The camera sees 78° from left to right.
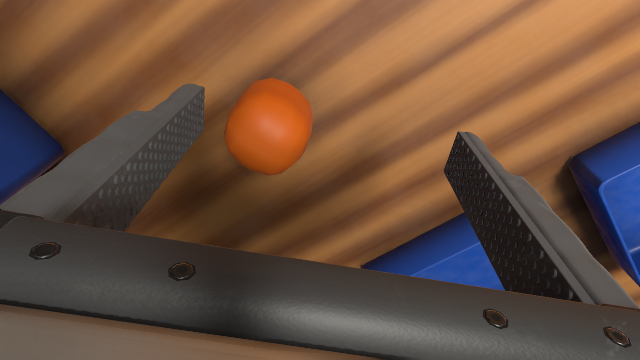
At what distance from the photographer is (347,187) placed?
1.233 ft

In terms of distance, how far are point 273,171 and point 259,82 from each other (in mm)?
70

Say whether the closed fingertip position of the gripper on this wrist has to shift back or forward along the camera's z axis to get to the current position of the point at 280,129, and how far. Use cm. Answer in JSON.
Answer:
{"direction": "forward", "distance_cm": 5.6}

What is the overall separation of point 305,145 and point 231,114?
5.6 centimetres

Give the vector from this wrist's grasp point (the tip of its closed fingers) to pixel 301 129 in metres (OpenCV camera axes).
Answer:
(-0.017, -0.009, 0.065)

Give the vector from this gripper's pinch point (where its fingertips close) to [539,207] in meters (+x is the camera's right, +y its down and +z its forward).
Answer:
(0.074, 0.035, -0.064)

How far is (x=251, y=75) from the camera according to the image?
328 millimetres

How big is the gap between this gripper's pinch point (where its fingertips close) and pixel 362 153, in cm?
15.6

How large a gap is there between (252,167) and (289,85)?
70 mm

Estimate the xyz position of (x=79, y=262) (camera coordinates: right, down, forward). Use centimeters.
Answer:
(-4.2, 1.4, 6.9)

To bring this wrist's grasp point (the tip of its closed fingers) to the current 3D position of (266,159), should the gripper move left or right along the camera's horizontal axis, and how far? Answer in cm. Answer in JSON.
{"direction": "left", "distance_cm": 4.1}

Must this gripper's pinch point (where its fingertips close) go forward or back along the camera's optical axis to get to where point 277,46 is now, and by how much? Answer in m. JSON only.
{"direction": "forward", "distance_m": 0.110}

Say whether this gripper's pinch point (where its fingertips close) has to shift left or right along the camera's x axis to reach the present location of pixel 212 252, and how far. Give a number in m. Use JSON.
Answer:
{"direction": "left", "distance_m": 0.026}

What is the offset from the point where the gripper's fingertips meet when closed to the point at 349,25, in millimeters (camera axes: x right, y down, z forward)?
(18, -93, 101)

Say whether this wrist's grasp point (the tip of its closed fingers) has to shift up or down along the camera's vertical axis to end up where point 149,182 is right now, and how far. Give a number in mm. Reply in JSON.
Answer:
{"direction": "down", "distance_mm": 27}

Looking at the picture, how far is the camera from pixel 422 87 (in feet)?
1.078

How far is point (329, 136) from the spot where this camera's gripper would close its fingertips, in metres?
0.146

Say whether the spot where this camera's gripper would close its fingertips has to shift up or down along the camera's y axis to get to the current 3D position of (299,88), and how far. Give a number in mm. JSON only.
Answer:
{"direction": "up", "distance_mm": 50}

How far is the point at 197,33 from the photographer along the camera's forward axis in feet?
1.028

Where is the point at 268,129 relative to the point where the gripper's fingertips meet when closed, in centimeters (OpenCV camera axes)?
(-3.9, -0.7, 5.5)
